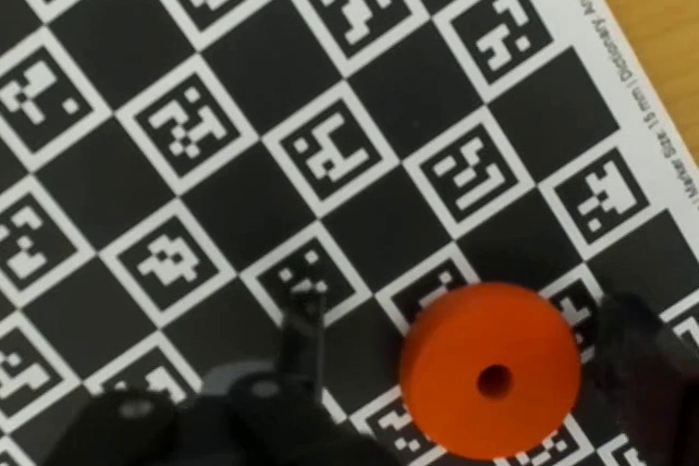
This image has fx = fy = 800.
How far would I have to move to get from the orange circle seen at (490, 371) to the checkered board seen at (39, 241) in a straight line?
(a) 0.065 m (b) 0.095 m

(b)

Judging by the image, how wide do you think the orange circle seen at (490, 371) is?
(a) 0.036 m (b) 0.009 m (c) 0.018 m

(a)

